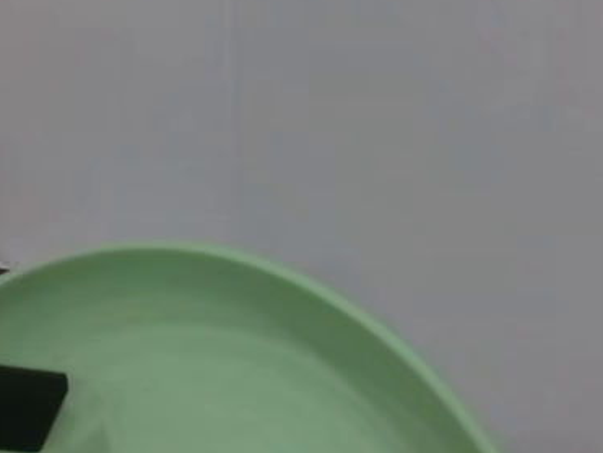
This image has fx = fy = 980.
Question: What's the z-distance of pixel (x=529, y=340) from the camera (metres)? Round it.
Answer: Looks like 0.39 m.

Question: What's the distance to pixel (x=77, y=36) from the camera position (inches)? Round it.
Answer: Its depth is about 20 in.

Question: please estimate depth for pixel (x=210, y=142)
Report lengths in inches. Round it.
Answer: Approximately 18 in.

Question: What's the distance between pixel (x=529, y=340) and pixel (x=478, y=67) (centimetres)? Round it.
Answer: ~11 cm

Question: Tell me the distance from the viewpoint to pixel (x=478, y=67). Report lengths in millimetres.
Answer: Approximately 363 mm.

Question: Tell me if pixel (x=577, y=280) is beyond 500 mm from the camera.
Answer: no

